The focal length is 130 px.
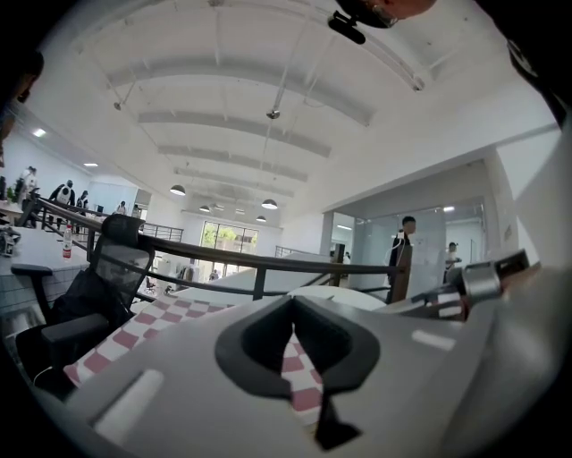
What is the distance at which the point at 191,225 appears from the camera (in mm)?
5146

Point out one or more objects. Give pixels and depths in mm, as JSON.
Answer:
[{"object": "plate", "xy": [358, 298], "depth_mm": 218}]

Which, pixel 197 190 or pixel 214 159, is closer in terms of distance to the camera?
pixel 214 159

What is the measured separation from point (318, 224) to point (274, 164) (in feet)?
7.946

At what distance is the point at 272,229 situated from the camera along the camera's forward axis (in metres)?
5.945

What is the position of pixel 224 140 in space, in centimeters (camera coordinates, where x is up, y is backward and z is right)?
(252.1, -322.2, -182.9)

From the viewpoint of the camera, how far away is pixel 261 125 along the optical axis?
278.1 cm

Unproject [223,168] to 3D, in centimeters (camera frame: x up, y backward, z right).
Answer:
(220.4, -436.5, -236.0)

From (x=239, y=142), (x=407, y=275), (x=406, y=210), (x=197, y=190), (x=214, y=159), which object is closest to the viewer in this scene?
(x=407, y=275)

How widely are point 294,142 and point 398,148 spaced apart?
2376mm

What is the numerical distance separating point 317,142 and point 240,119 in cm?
197.6

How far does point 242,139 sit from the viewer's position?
123.92 inches

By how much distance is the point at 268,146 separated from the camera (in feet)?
11.043

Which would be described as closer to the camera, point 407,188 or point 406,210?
point 407,188

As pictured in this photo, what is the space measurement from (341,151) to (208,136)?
358.9 centimetres

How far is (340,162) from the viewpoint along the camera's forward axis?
291.2 centimetres

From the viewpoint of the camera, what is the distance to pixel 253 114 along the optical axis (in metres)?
2.448

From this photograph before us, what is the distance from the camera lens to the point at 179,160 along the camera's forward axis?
12.239ft
